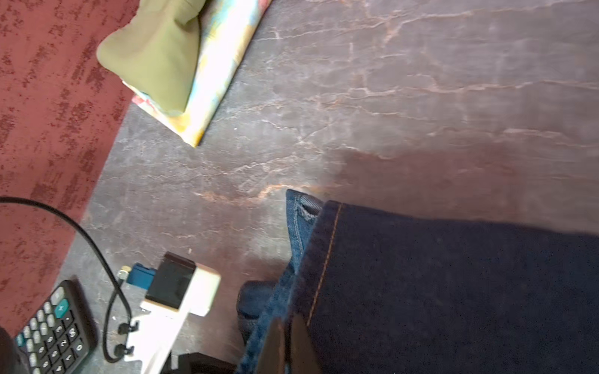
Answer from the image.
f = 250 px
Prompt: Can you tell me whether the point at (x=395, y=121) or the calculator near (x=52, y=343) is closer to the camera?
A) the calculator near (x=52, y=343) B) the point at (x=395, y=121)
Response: B) the point at (x=395, y=121)

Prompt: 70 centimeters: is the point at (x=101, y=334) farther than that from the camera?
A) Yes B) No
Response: B) No

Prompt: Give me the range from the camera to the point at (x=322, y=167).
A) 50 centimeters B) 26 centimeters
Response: B) 26 centimeters

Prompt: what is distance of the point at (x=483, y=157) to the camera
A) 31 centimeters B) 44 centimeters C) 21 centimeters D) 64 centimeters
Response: C) 21 centimeters

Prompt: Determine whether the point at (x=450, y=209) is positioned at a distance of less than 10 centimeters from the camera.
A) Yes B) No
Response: B) No

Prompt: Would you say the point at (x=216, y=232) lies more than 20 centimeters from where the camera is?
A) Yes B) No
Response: A) Yes

